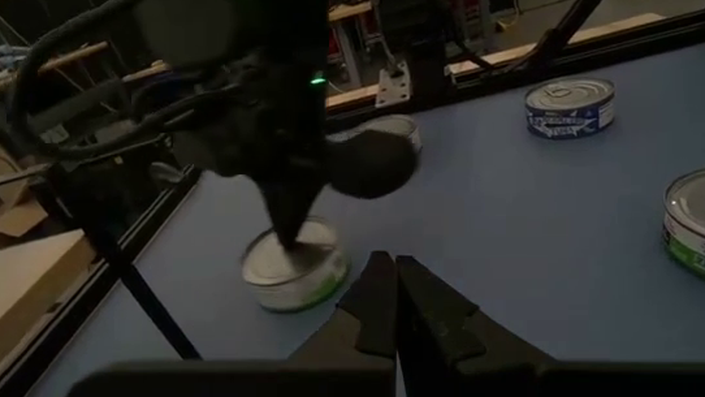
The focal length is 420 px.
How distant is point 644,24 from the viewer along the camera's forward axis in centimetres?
56.5

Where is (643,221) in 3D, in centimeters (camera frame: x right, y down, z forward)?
(20.7, 1.7, 29.2)

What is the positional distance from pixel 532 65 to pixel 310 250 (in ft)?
1.340

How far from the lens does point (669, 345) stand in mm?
214

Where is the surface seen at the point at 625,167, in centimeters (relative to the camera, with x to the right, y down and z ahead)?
(23.1, -2.6, 34.9)

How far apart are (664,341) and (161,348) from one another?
342 mm

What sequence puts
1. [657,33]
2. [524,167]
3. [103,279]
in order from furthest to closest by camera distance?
1. [657,33]
2. [103,279]
3. [524,167]

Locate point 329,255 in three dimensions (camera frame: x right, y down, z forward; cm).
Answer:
(-1.8, 4.5, 33.0)

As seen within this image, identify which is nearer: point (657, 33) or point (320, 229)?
point (320, 229)

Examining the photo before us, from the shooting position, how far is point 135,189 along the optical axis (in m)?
2.356

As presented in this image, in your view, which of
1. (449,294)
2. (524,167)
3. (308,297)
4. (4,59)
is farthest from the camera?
(4,59)

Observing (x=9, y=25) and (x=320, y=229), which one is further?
(x=9, y=25)

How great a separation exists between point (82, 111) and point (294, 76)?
3.942 metres

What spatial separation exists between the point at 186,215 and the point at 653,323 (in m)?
0.489

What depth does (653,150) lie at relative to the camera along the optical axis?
355 millimetres

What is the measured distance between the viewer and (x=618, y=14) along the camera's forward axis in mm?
3187

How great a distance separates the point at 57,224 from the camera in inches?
95.92

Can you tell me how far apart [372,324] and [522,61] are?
576 millimetres

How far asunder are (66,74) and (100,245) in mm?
4114

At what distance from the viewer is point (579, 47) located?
1.850 feet

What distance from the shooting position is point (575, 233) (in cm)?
30.3

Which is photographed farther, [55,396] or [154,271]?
[154,271]

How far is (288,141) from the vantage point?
0.272 m
